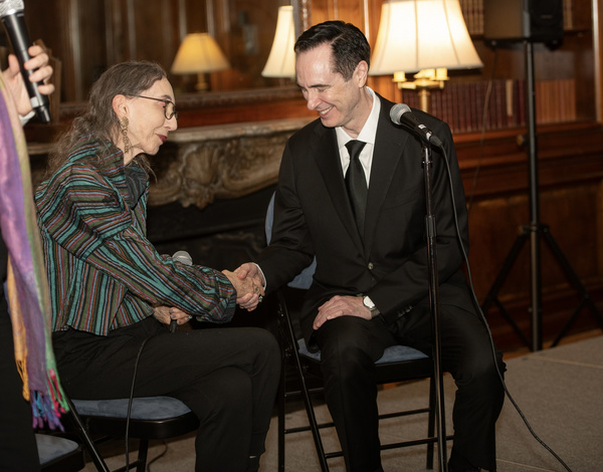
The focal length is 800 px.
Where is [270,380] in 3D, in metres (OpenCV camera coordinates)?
(-0.08, 0.38, 2.12)

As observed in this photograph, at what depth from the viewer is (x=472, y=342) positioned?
226 cm

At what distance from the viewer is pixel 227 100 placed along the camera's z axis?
14.4 ft

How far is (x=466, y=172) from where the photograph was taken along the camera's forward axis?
170 inches

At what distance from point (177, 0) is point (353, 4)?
208 centimetres

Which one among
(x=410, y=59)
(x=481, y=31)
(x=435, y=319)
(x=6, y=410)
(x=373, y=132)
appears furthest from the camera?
(x=481, y=31)

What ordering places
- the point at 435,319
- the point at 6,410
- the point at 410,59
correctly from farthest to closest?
the point at 410,59, the point at 435,319, the point at 6,410

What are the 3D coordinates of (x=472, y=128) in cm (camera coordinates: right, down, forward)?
(95, -60, 445)

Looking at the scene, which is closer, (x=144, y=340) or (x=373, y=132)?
(x=144, y=340)

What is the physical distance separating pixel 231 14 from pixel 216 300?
3.47 meters

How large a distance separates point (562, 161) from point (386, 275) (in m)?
2.67

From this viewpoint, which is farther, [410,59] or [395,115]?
[410,59]

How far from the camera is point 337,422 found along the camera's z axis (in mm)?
2209

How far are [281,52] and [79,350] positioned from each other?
214cm

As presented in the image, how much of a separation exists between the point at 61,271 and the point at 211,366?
1.47ft

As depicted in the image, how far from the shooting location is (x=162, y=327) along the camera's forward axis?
2.33m

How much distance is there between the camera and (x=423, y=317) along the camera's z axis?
7.93 ft

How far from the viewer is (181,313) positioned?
225 centimetres

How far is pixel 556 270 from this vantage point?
4777 mm

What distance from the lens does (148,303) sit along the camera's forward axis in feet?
7.16

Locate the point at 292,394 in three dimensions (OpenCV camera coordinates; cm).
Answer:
(-3, 52, 260)

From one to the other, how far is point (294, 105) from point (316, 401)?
1671 mm

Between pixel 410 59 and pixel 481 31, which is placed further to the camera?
pixel 481 31
